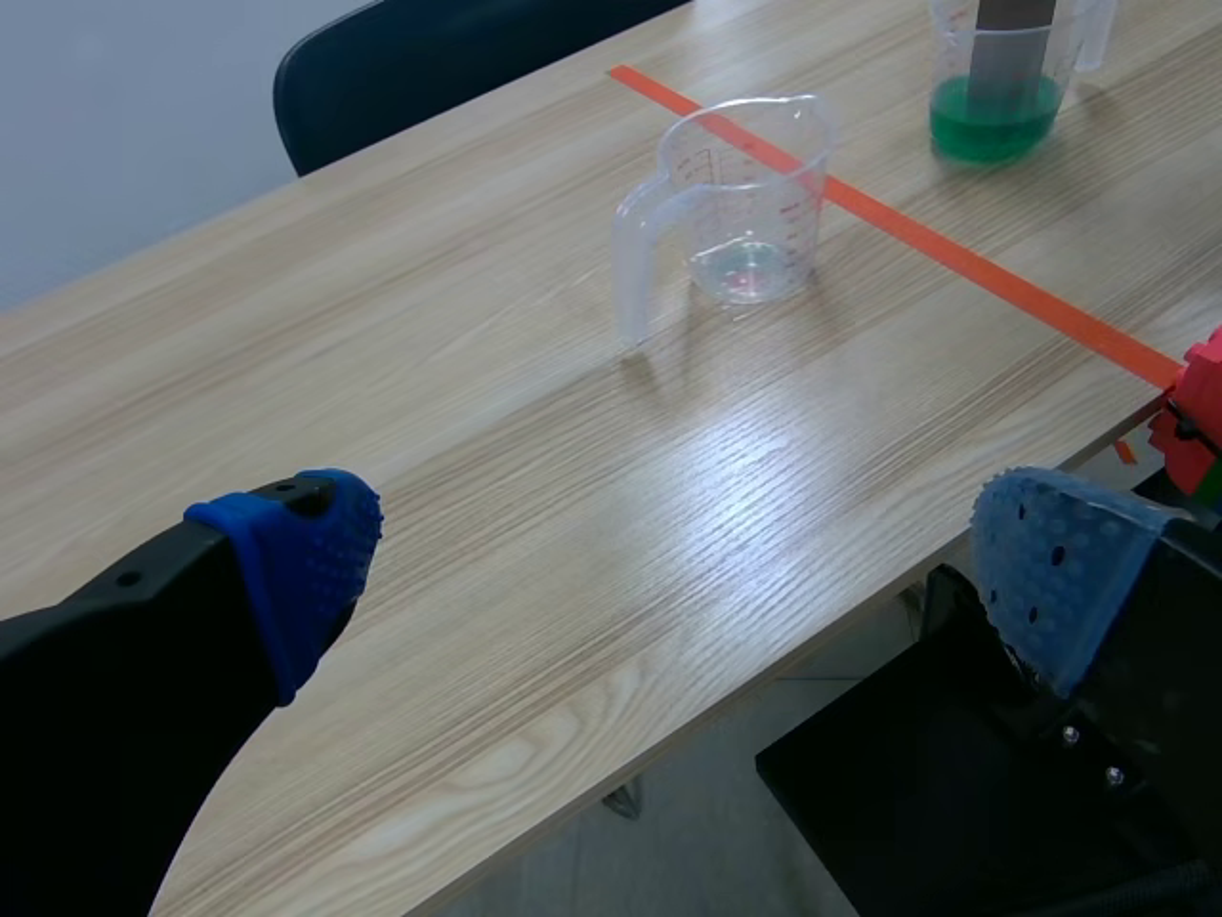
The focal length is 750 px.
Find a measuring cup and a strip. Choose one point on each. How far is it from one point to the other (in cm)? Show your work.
Measuring cup: at (745, 214), depth ≈ 38.6 cm
Strip: at (1096, 335), depth ≈ 37.8 cm
Difference across the image ≈ 18.9 cm
Depth difference = 38.6 - 37.8 = 0.8 cm
Straight-line distance = √(difference across the image² + depth difference²) = √(18.9² + 0.8²) = 18.9 cm
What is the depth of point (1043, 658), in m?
0.095
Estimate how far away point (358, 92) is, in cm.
66.9
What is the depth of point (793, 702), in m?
1.014
